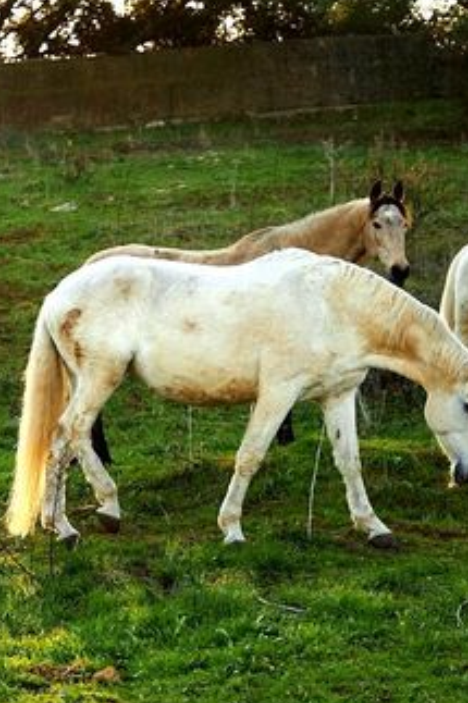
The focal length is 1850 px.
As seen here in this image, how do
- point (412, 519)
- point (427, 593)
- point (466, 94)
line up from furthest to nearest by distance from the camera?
1. point (466, 94)
2. point (412, 519)
3. point (427, 593)

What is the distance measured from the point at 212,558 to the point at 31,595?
46.5 inches

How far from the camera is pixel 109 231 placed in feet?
69.2

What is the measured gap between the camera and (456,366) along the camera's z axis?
11253 mm

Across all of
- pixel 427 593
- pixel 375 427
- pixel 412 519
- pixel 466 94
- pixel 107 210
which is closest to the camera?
pixel 427 593

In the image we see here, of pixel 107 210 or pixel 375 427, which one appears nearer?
pixel 375 427

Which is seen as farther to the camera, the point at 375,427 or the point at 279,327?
the point at 375,427

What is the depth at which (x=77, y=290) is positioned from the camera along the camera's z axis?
11.5m

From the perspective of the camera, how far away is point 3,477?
43.5 ft

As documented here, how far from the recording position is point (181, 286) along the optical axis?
11.5 meters

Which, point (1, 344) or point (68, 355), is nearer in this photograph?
point (68, 355)

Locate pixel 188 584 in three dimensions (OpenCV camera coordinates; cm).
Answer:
(-25, 126, 1001)

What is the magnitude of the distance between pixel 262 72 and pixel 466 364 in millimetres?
22835

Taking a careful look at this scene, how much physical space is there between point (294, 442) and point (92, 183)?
11.4 meters

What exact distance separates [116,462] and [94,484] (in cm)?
226

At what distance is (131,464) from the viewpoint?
13.6m

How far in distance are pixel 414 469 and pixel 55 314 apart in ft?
9.42

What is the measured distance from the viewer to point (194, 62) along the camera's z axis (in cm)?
3347

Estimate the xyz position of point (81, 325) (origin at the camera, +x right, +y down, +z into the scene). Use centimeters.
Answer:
(-94, -16, 1145)

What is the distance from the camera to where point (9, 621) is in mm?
9550

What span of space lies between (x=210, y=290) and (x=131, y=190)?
12.7 m

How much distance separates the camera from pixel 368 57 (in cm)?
3350

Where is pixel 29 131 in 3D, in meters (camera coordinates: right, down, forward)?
(-3.50, -3.76, 31.82)
